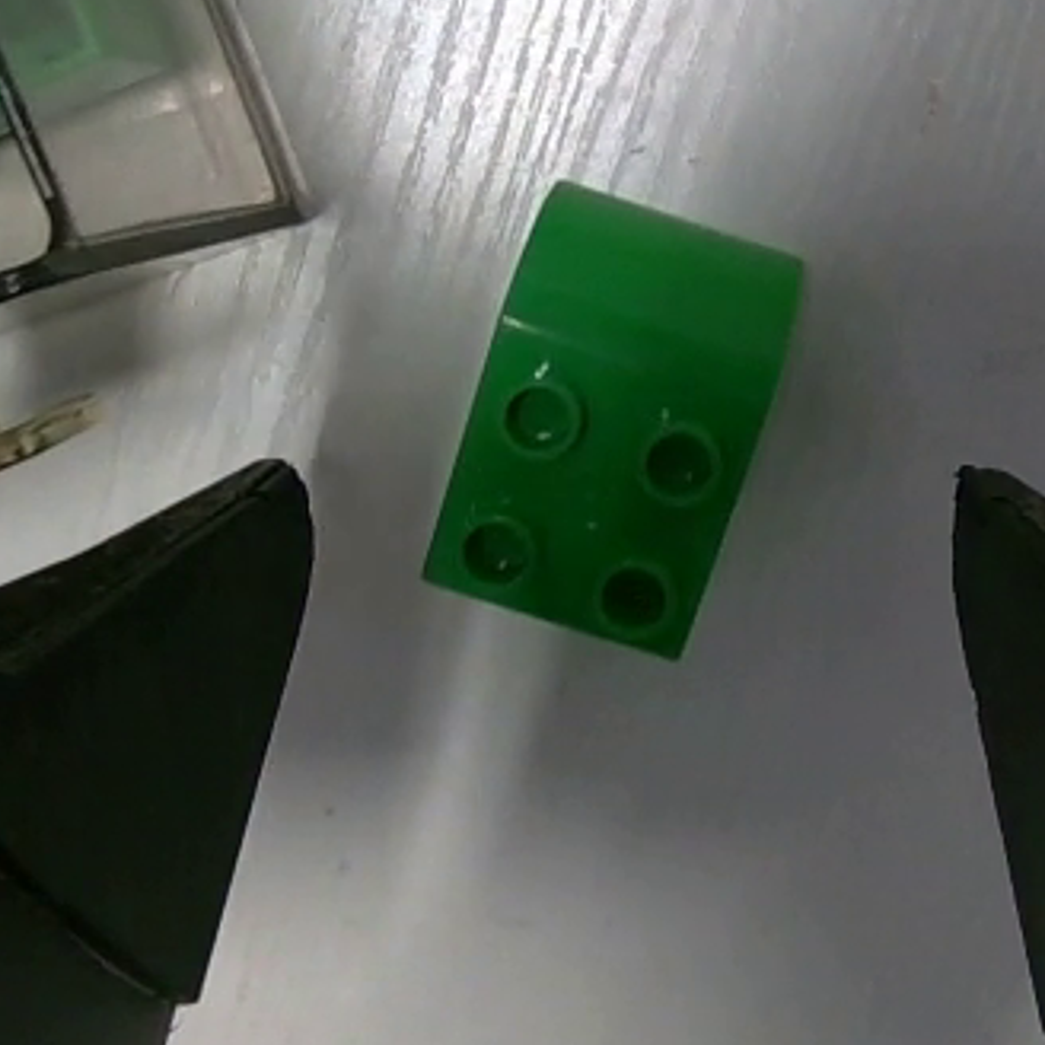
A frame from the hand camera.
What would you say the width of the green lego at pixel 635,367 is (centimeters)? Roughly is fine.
About 3 cm, judging by the image.
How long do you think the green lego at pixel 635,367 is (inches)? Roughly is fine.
About 2 in, I think.
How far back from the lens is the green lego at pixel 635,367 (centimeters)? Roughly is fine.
It's about 14 cm away.
